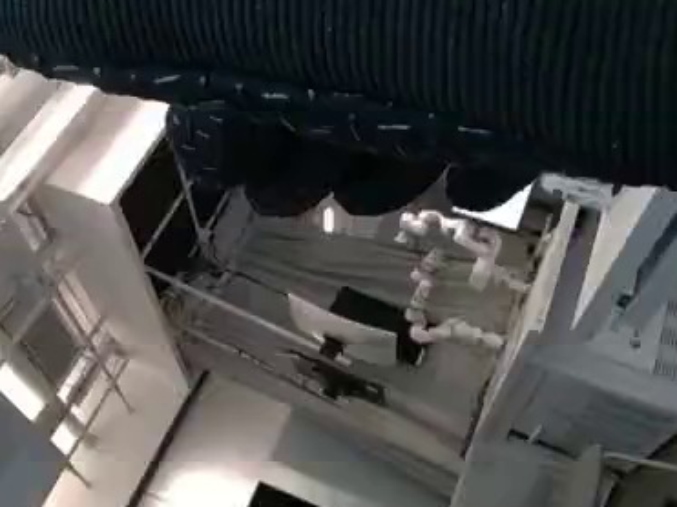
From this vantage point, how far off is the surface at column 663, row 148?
66mm
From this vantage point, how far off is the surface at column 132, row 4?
81mm
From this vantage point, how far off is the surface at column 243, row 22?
77mm
